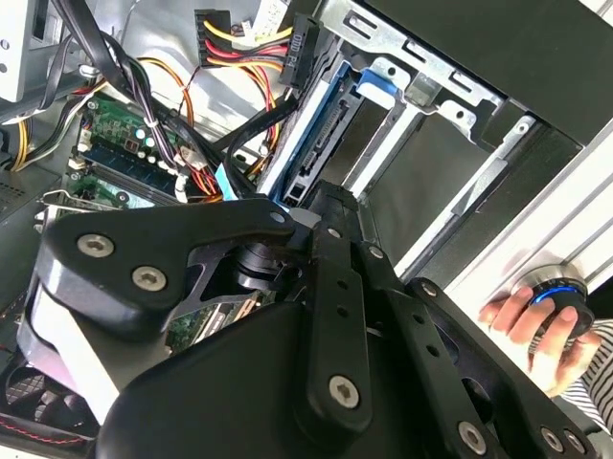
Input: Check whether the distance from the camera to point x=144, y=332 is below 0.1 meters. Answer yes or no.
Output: Yes.
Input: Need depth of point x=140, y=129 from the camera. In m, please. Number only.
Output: 0.310
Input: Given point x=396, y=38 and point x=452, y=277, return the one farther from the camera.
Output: point x=452, y=277
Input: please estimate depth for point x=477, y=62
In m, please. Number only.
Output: 0.138
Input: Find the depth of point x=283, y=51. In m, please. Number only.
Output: 0.138
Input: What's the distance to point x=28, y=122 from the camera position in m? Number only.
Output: 0.294
